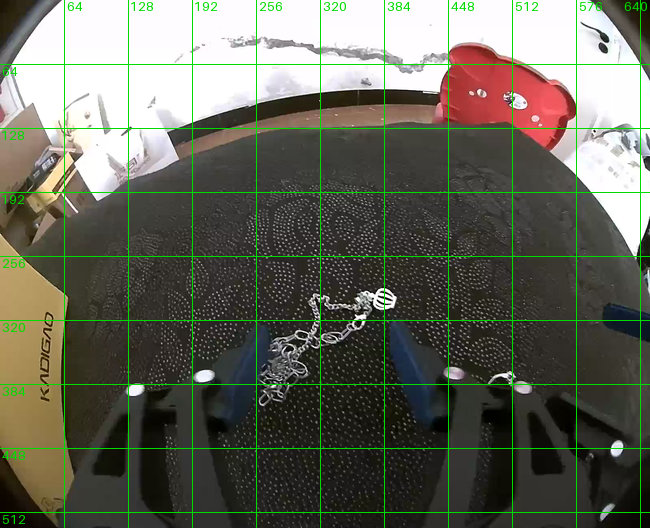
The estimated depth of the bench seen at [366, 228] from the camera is 16.1 cm.
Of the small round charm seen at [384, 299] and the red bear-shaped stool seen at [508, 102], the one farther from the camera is the red bear-shaped stool.
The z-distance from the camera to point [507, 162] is 21.3 cm.
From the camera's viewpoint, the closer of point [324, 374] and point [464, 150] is point [324, 374].
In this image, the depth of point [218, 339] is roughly 12.3 cm.
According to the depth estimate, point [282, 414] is 10.2 cm from the camera.
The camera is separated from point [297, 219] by 16.6 cm.
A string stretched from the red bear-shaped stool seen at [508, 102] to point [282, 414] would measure 64.4 cm.
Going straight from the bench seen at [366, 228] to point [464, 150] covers 16.8 cm.
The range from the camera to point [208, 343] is 12.2 cm.
